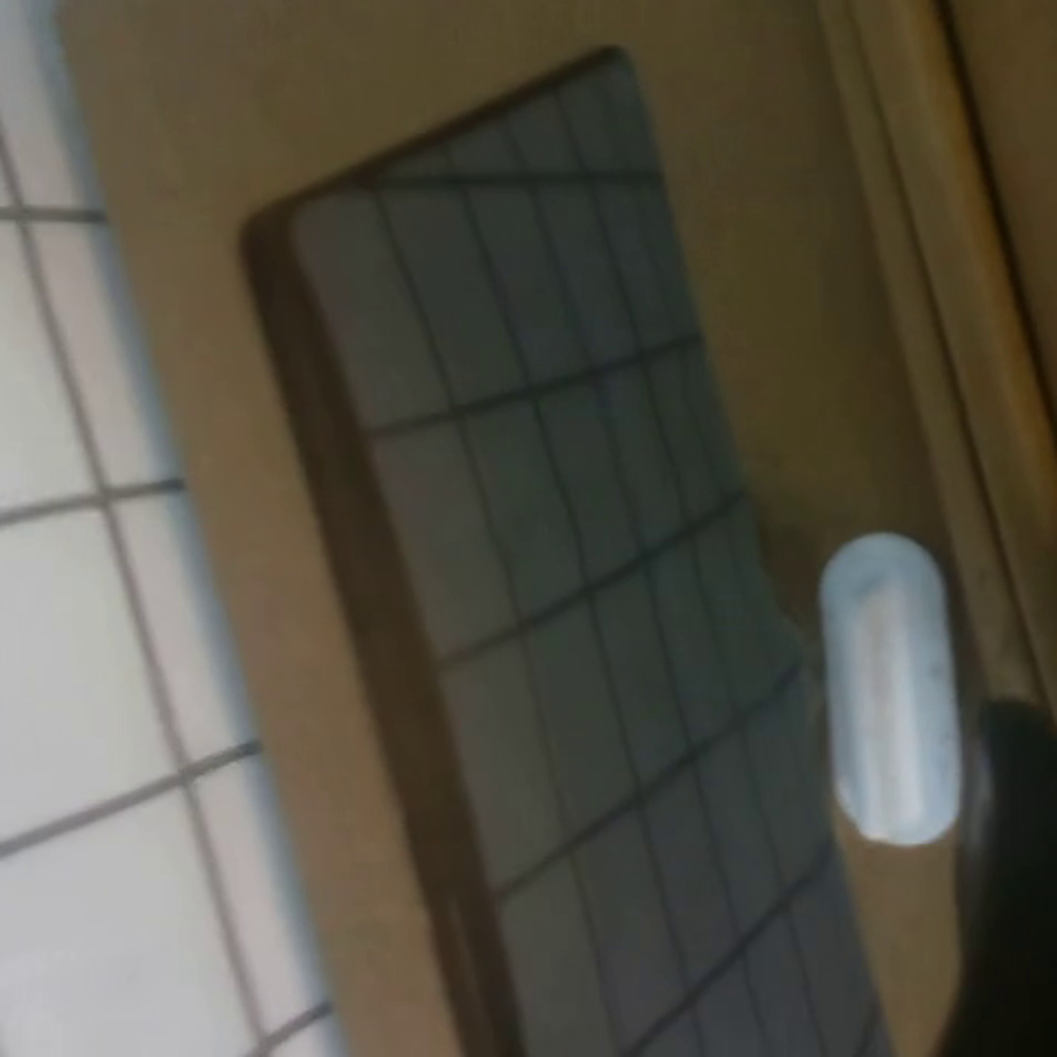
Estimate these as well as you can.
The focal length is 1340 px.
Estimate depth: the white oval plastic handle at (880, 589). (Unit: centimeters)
17.0 cm
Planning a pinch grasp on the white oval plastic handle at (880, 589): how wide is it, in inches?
0.6 in
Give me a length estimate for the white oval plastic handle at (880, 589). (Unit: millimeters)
40 mm
